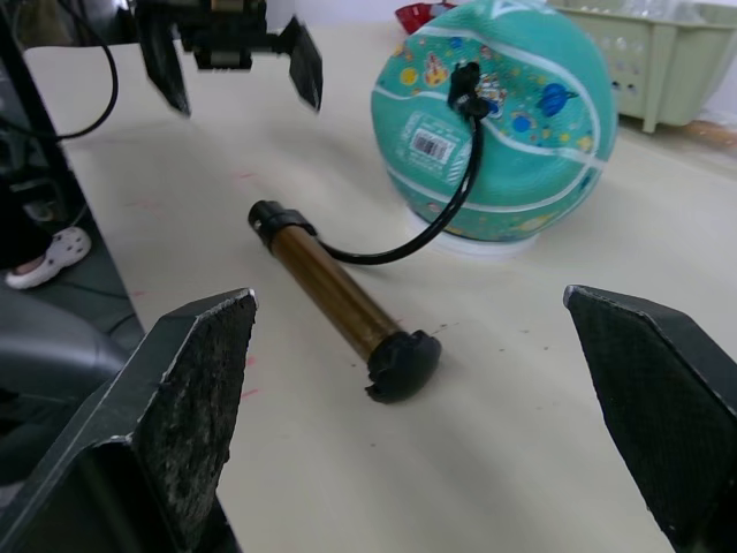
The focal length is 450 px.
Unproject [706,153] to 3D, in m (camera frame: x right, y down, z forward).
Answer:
(0.376, -0.131, 0.497)

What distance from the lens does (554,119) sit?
0.270 m

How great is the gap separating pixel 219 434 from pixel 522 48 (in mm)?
289

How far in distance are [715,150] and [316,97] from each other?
47.0cm

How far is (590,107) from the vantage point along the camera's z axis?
269mm

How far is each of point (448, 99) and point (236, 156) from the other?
0.247 m

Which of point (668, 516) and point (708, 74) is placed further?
point (708, 74)

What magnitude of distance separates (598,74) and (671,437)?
274mm

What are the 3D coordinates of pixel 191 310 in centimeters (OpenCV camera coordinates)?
(-3.1, 0.7, 7.8)

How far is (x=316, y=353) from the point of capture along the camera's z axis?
0.896ft

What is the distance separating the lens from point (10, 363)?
15.31 inches

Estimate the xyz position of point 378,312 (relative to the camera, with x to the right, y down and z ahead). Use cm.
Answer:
(0.5, 2.4, 26.0)

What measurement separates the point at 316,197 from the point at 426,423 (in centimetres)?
23.4

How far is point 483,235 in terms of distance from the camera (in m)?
0.326

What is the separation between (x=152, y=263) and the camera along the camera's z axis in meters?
0.330

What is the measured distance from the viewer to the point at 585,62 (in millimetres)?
275

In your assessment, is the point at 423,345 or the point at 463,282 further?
the point at 463,282

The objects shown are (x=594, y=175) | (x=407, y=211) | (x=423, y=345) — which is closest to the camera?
(x=423, y=345)

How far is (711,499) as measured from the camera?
0.061m

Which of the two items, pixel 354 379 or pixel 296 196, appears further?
pixel 296 196

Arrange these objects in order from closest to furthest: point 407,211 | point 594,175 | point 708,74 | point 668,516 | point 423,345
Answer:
point 668,516
point 423,345
point 594,175
point 407,211
point 708,74

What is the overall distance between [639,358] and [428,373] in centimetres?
17.0

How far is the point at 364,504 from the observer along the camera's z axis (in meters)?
0.204
